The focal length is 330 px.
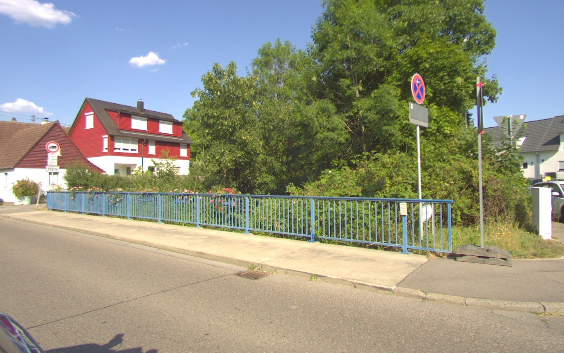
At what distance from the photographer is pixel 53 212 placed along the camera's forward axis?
1728cm

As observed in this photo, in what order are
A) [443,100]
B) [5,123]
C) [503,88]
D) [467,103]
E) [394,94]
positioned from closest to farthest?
[394,94] → [467,103] → [443,100] → [503,88] → [5,123]

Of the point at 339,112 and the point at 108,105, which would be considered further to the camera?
the point at 108,105

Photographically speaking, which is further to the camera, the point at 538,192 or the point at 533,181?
the point at 533,181

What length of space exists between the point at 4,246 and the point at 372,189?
927 centimetres

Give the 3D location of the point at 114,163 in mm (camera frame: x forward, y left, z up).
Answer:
(34666, 17326, 1323)

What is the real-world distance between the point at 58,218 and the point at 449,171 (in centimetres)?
1506

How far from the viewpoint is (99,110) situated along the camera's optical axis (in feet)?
118

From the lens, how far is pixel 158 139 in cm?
3887

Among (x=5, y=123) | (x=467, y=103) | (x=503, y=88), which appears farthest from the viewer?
(x=5, y=123)

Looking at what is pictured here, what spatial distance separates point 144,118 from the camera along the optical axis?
124ft

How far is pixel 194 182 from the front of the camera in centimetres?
2144

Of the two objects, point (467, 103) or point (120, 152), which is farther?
point (120, 152)

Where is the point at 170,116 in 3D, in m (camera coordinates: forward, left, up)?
(45.35, 15.22, 7.96)

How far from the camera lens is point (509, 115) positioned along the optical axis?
31.7ft

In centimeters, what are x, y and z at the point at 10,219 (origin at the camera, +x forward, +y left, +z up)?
(1501, 1213, -185)

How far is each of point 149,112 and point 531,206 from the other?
42.3 m

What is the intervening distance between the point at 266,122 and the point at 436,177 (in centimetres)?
1330

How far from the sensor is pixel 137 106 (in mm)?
40966

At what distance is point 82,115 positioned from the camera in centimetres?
3701

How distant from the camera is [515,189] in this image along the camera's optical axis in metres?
8.19

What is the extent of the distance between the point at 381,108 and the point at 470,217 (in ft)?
16.0

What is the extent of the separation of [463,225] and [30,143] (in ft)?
114
